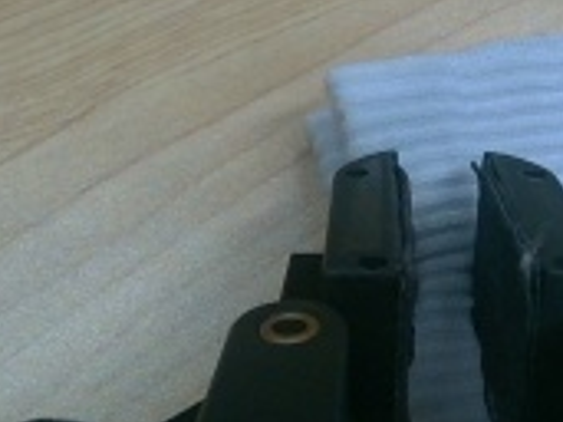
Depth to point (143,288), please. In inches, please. ~4.8 inches
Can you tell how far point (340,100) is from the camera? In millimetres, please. ~110 millimetres
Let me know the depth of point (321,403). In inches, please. ~2.4 inches
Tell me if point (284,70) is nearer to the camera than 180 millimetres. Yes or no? yes
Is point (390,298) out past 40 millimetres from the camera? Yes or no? yes
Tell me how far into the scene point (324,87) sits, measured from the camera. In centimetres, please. ~13.3 centimetres
